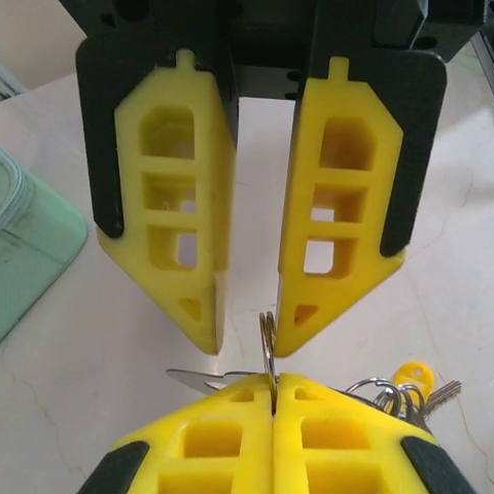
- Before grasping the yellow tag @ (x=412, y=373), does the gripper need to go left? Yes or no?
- No
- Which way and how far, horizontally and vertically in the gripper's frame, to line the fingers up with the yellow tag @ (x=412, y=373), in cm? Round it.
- Move the gripper 9 centimetres to the right and 11 centimetres down.
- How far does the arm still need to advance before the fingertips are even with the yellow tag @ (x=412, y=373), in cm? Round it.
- It's 12 centimetres.
